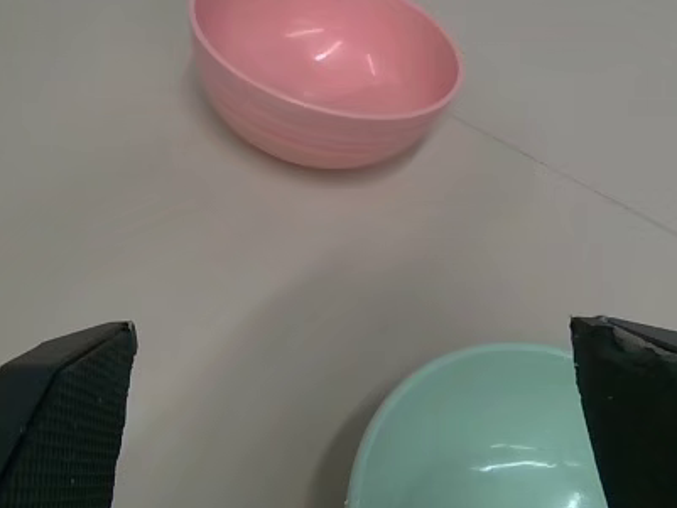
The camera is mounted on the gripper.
(1) Please determine whether point [287, 395] is closer to the camera than point [417, 380].
Solution: No.
(2) distance point [417, 380] and the pink bowl near [324, 63]
Reply in plain English.
Solution: 20.8 cm
(3) Say whether point [601, 262] sits closer to the lens than point [319, 291] does.
Solution: No.
(4) closer to camera: point [203, 198] or point [406, 5]? Reply in plain English.
Solution: Point [203, 198], I think.
(5) Depth to the pink bowl near [324, 63], please. Reply in plain English.
Solution: That's 35.7 cm.
(6) Judging from the image, how far is point [601, 262] from point [406, 5]? Reply in plain English.
Solution: Roughly 16.7 cm in a straight line.
